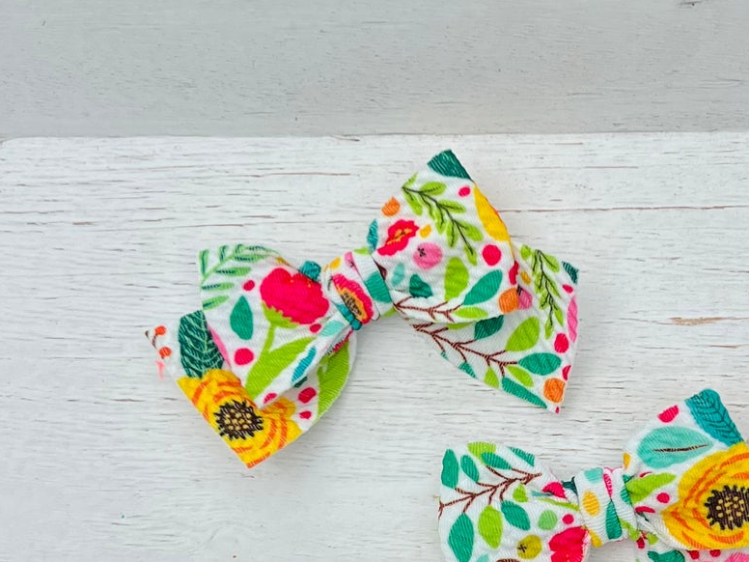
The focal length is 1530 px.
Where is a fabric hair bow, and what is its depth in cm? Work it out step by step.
Position in the image: (402, 269)
Endpoints: (160, 362), (574, 269)
Apparent span = √((574 − 160)² + (362 − 269)²) = 424 px
Actual span ≈ 8.6 cm
Distance from the camera = focal length × actual span ÷ apparent span = 1530 × 8.6 ÷ 424 = 31.0 cm
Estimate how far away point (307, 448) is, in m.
0.326
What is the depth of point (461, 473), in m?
0.313
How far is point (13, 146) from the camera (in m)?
0.329
